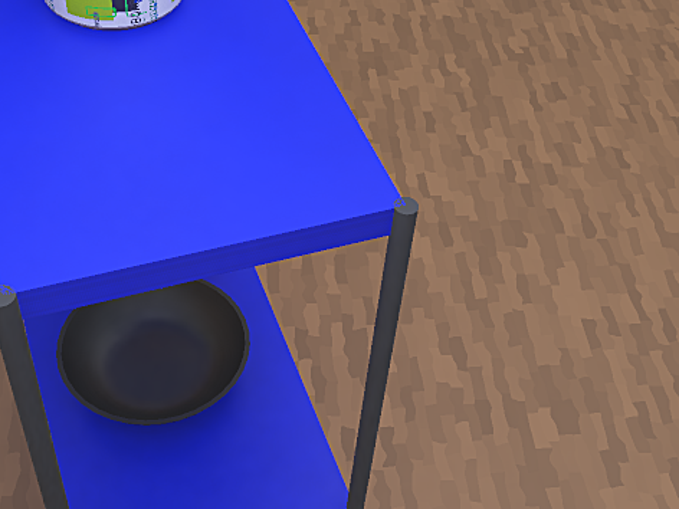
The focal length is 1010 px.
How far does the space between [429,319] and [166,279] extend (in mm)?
647

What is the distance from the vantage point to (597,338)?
1.001m

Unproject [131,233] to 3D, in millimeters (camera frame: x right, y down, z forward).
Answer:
(-77, -8, 374)

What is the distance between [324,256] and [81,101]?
636 mm

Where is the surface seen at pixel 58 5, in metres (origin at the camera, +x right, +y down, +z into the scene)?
(-0.126, -0.112, 0.450)

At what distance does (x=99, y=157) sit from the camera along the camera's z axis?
400mm

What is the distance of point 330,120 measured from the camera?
426 millimetres

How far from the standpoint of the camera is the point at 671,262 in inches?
42.46

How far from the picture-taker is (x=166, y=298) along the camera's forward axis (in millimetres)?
648

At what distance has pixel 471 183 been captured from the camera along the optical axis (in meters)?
1.139

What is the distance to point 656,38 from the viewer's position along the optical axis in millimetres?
1360

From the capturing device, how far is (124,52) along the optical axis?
44.7 centimetres

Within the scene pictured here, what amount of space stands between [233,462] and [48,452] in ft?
0.598
